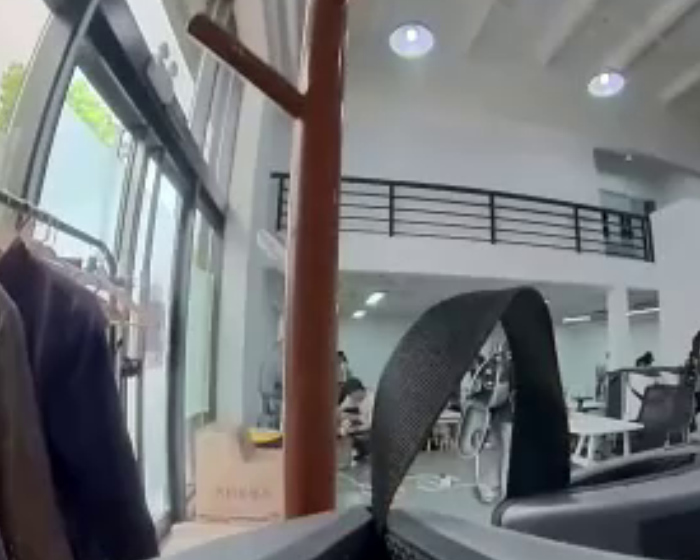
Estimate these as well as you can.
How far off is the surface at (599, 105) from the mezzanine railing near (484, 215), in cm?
Looks like 289 centimetres.
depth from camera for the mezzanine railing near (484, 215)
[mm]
Roughly 4912 millimetres.
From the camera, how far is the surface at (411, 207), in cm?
That's 485 centimetres.
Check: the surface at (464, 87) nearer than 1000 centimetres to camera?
Yes.
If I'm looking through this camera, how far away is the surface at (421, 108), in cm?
About 503 centimetres.
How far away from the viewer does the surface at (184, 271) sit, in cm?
I'd estimate 269 centimetres.
